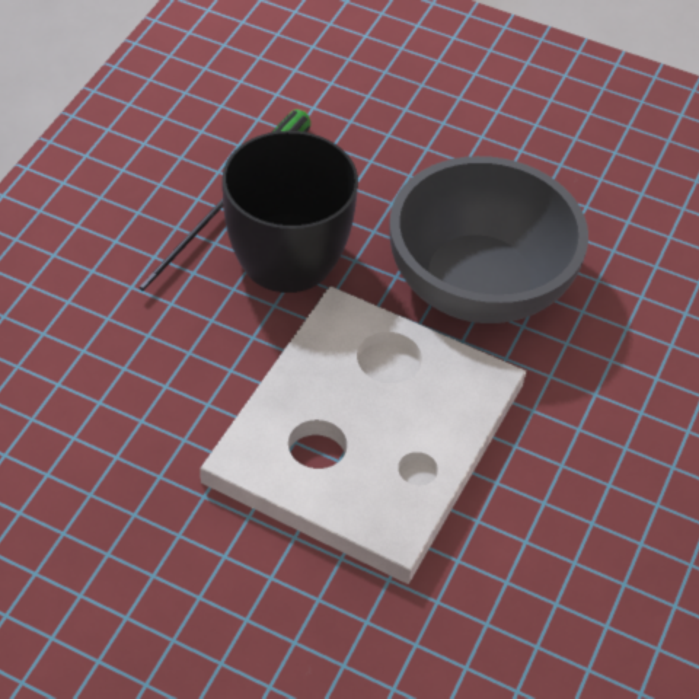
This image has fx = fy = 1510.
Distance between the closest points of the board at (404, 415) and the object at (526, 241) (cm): 1cm
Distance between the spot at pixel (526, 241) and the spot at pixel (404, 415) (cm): 12cm
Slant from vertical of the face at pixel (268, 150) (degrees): 1 degree
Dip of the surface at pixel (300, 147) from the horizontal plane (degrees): 89 degrees
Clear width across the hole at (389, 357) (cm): 3cm
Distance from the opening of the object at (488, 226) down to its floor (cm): 3cm
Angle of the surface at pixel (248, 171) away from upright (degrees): 3 degrees
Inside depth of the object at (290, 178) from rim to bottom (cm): 5cm
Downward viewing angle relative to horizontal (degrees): 52 degrees
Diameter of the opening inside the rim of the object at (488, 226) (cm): 8cm
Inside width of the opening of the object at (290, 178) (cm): 6cm
